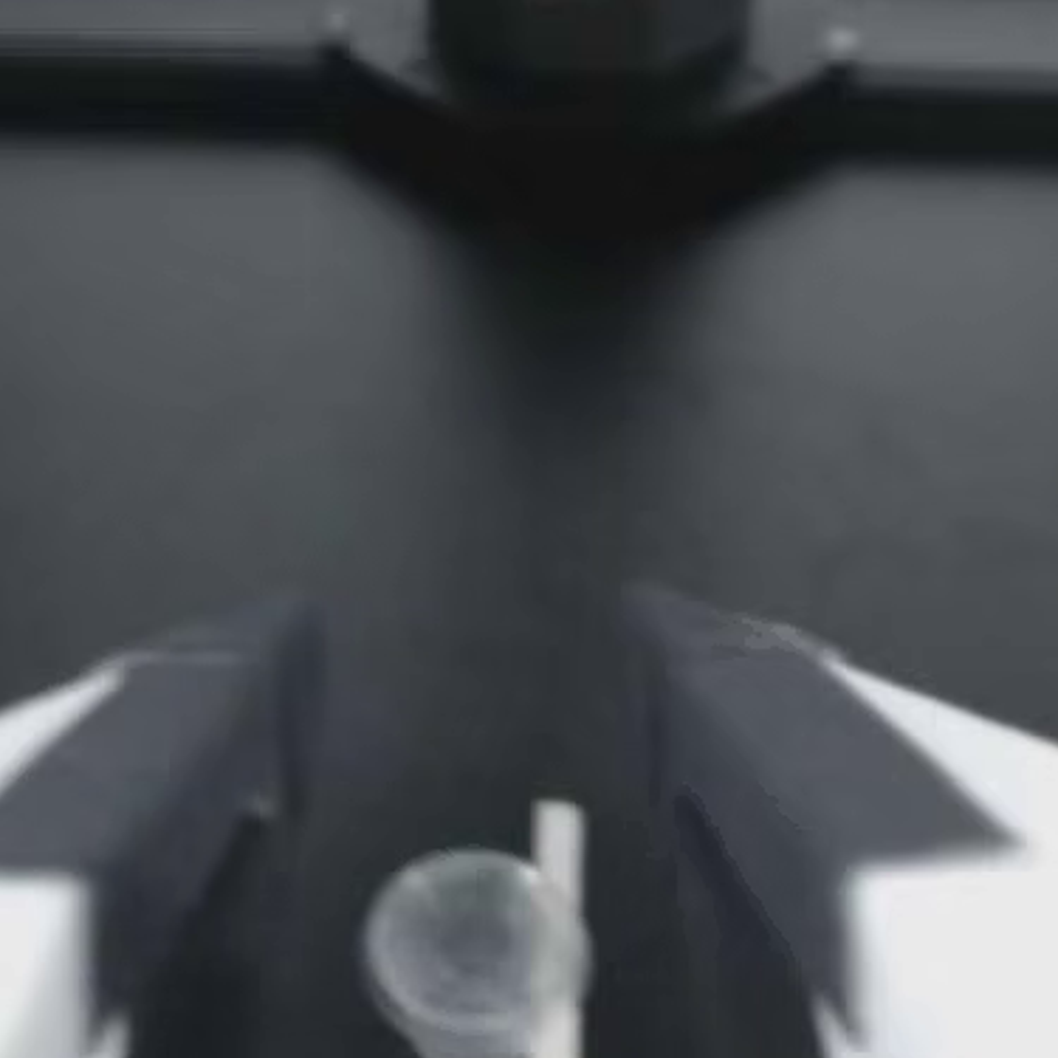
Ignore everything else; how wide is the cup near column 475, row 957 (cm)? The cup near column 475, row 957: about 4.3 cm.
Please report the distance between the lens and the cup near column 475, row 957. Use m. Looks like 0.371 m.
